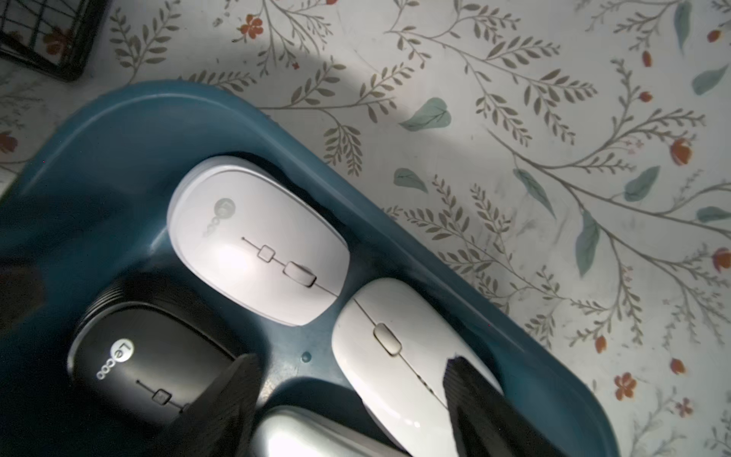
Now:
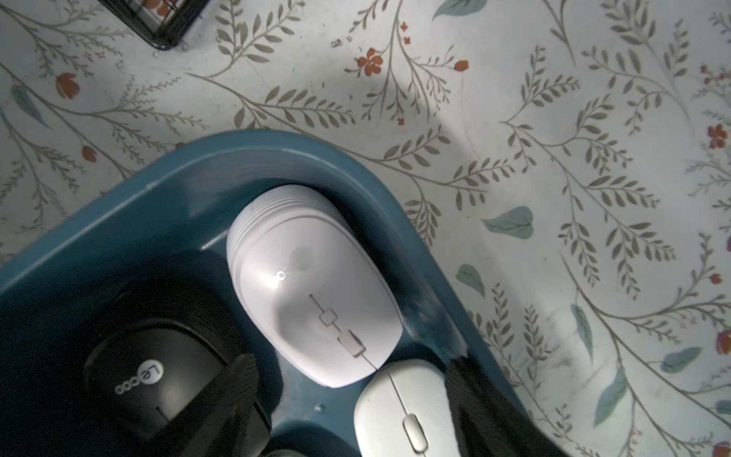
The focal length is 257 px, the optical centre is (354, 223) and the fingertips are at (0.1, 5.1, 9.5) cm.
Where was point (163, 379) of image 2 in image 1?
[135, 352]
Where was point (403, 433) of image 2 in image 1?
[376, 342]
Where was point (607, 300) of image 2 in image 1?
[546, 154]
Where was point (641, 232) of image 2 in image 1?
[554, 80]
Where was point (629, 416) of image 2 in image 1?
[613, 255]
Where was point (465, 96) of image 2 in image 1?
[344, 23]
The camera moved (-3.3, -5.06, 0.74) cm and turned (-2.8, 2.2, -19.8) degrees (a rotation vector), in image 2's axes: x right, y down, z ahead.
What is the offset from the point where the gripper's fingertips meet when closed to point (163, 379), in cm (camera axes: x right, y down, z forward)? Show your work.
Match in image 1: (135, 352)
Lens distortion: small
With the camera's turn undone = (135, 352) rotated by (2.8, -2.2, 19.8) degrees = (91, 257)
Parallax in y = 257 - 379 = -122 px
Pixels from centre = 257 - 223 = 34 px
Depth = (focal length × move down - pixels from centre × move ahead) / parallax = (257 × (-5.06) - 34 × 0.74) / (-122) = (-1300.42 - 25.16) / (-122) = -1325.58 / (-122) = 10.9 cm
Right of the camera ≈ -8.1 cm
Down from the camera ≈ 6.2 cm
From the fingertips = (right, down, depth) - fingertips = (-8.1, 6.2, 10.9) - (0.1, 5.1, 9.5) = (-8.2, 1.1, 1.4) cm
Would the fingertips close on that exact spot? no
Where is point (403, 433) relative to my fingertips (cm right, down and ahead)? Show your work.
Match in image 1: (376, 342)
Lens distortion: small
With the camera's turn undone = (376, 342) rotated by (2.8, -2.2, 19.8) degrees = (327, 326)
Parallax in y = 326 - 433 = -107 px
Pixels from centre = 326 - 223 = 103 px
Depth = (focal length × move down - pixels from centre × move ahead) / parallax = (257 × (-5.06) - 103 × 0.74) / (-107) = (-1300.42 - 76.22) / (-107) = -1376.64 / (-107) = 12.9 cm
Right of the camera ≈ 2.5 cm
Down from the camera ≈ 9.9 cm
From the fingertips = (right, down, depth) - fingertips = (2.5, 9.9, 12.9) - (0.1, 5.1, 9.5) = (2.4, 4.8, 3.4) cm
Would the fingertips close on that exact spot? no
